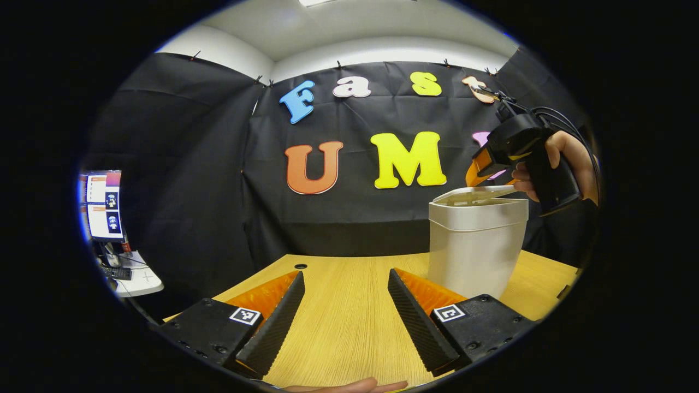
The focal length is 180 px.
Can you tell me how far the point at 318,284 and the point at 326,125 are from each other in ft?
2.60

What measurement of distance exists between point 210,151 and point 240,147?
188 millimetres

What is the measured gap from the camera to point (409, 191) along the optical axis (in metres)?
0.74

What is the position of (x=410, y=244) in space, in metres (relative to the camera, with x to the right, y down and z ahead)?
(0.275, 0.220, 0.715)

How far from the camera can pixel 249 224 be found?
747mm

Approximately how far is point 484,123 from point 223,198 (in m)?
1.40

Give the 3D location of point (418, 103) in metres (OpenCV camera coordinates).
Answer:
(0.378, -0.600, 0.751)

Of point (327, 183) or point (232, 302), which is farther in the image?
point (327, 183)

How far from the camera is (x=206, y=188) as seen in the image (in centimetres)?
55.3

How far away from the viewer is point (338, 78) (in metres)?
0.82

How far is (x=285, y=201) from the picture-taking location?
768 millimetres

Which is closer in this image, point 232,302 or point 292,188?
point 232,302

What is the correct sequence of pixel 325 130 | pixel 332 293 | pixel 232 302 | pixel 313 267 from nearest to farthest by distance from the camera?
pixel 232 302 < pixel 332 293 < pixel 313 267 < pixel 325 130

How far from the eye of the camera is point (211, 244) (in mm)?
548

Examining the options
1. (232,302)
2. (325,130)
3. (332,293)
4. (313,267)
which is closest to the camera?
(232,302)

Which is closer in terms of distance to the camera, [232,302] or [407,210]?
[232,302]

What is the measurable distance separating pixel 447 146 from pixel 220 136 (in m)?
1.10

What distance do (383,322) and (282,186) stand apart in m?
0.72

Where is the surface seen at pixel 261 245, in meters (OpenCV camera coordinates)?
(-0.433, 0.254, 0.770)

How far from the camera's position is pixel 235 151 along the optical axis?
2.307ft

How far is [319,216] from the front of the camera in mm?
756

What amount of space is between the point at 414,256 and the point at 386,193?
33.7 cm

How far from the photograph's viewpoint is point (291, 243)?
2.536ft
